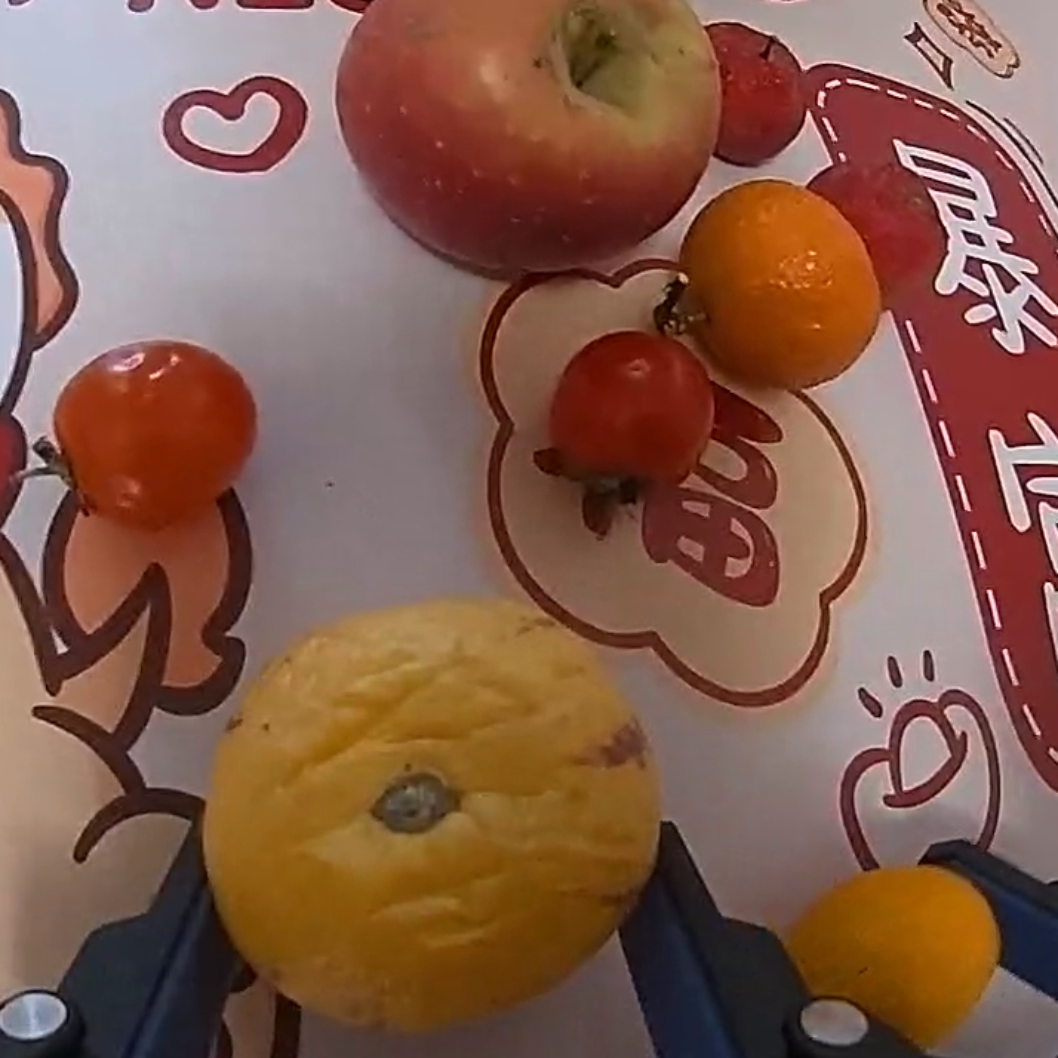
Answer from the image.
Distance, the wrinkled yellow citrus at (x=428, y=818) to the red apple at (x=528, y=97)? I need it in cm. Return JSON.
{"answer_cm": 9.9}

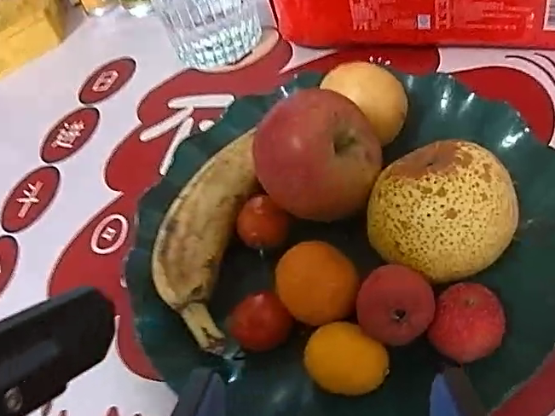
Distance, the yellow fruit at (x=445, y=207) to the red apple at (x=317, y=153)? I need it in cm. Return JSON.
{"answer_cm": 6.2}

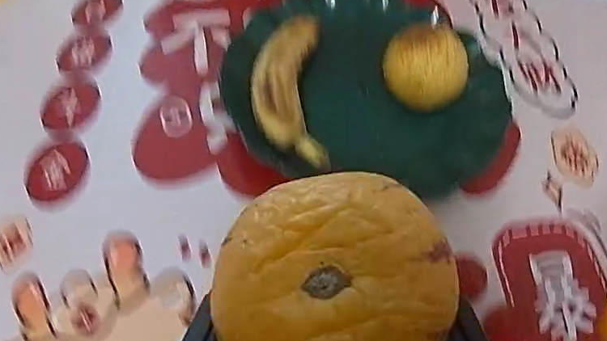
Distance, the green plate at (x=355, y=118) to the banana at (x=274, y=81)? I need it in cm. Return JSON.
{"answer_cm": 7.1}

